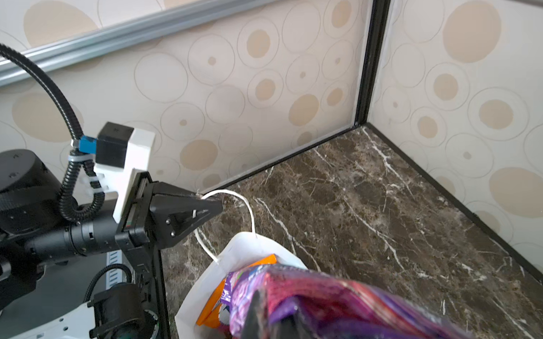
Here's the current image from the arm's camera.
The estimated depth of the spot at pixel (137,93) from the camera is 504 mm.
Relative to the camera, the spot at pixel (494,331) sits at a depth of 439 mm.
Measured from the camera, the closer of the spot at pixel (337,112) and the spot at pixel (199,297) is the spot at pixel (199,297).
